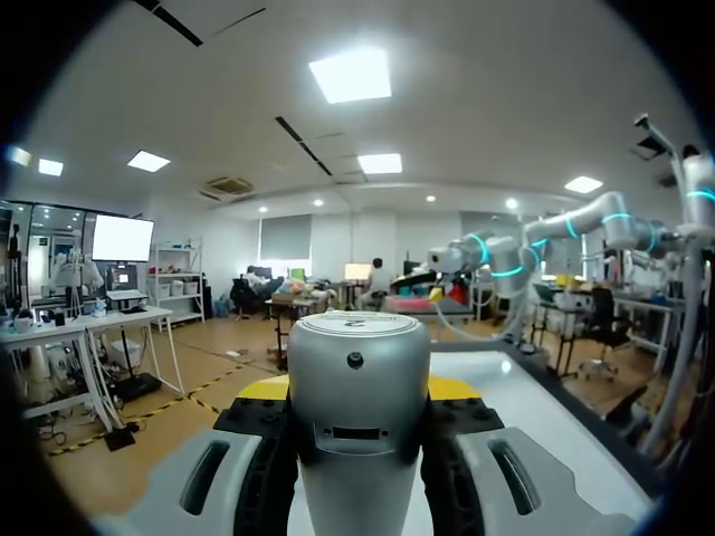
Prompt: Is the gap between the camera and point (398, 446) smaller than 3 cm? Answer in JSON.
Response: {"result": false}

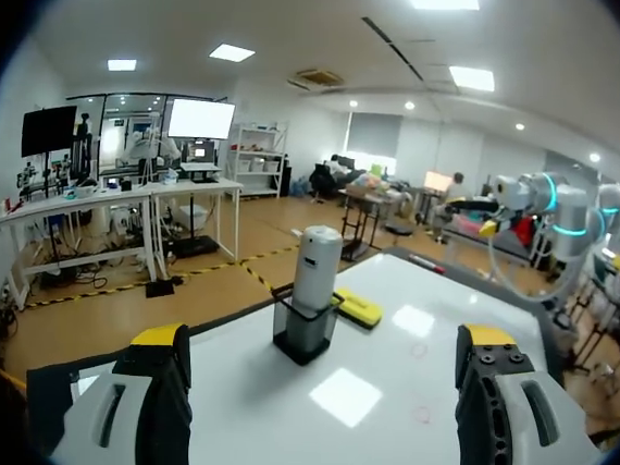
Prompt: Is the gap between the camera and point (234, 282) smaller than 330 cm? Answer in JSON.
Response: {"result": true}

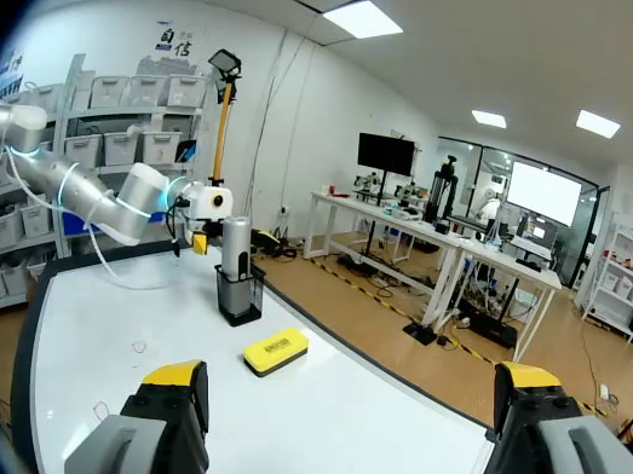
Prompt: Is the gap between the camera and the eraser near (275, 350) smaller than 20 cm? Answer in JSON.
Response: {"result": false}

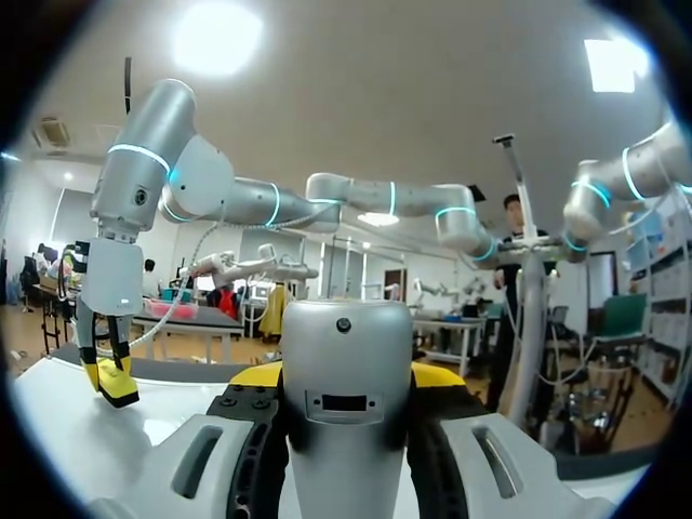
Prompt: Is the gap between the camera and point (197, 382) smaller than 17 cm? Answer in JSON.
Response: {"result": false}

